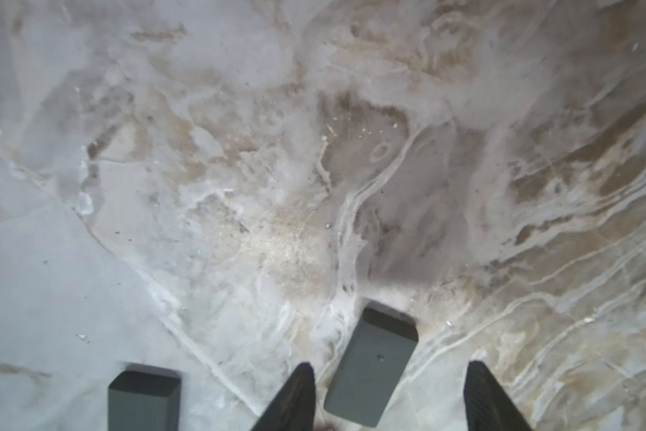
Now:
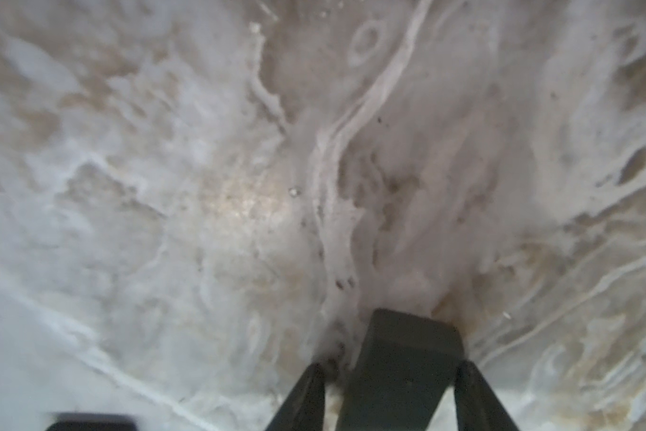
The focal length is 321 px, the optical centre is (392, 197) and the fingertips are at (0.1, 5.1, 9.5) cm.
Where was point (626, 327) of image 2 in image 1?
[526, 342]
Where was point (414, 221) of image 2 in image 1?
[395, 252]
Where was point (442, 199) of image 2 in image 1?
[413, 240]
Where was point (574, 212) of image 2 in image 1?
[490, 258]
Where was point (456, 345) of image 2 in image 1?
[414, 342]
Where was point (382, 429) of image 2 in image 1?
[359, 396]
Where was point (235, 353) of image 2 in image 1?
[267, 329]
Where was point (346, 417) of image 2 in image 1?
[334, 389]
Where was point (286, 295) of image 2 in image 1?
[310, 291]
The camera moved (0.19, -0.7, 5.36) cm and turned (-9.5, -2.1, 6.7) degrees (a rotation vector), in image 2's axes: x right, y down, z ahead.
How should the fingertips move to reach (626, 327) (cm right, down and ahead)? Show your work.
Match in image 1: (526, 342)
Lens distortion: small
Without the rotation = (526, 342) rotated by (9.5, 2.1, -6.7) degrees = (545, 268)
Disparity in x = 545 - 626 = -81 px
Pixels from centre = 545 - 392 = 153 px
Depth = (focal length · move right - pixels from centre · move ahead) / disparity = (321 · 0.19 - 153 · 5.36) / (-81) = (60.99 - 820.08) / (-81) = -759.09 / (-81) = 9.4 cm
Right of the camera ≈ 6.9 cm
Down from the camera ≈ 3.5 cm
Offset = (right, down, depth) - fingertips = (6.9, 3.5, 9.4) - (0.1, 5.1, 9.5) = (6.8, -1.6, -0.1) cm
Between the fingers? no
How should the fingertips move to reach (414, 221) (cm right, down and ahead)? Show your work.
Match in image 1: (395, 252)
Lens distortion: small, but non-square pixels can throw off triangulation
Estimated depth ≈ 7.8 cm
Right of the camera = (x - centre x) · depth / focal length = (414 - 392) · 7.8 / 321 = 0.5 cm
Down from the camera = (y - centre y) · depth / focal length = (221 - 197) · 7.8 / 321 = 0.6 cm
Offset = (right, down, depth) - fingertips = (0.5, 0.6, 7.8) - (0.1, 5.1, 9.5) = (0.4, -4.5, -1.7) cm
Between the fingers? no
